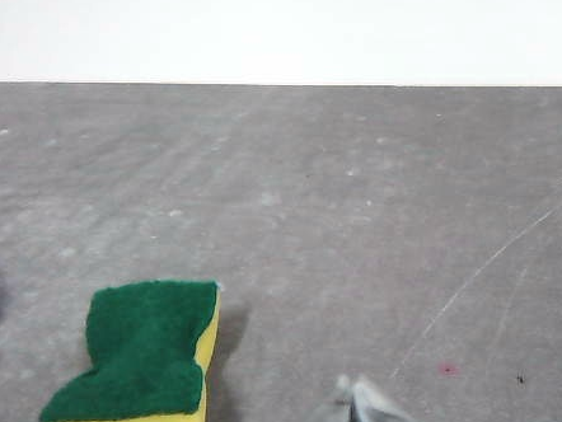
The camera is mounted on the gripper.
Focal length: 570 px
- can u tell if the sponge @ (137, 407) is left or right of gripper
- Left.
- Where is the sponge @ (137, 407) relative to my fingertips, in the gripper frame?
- 3.6 inches left; 2.5 inches down; 3.6 inches forward.
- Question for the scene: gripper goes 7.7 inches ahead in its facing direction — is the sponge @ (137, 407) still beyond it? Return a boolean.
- False
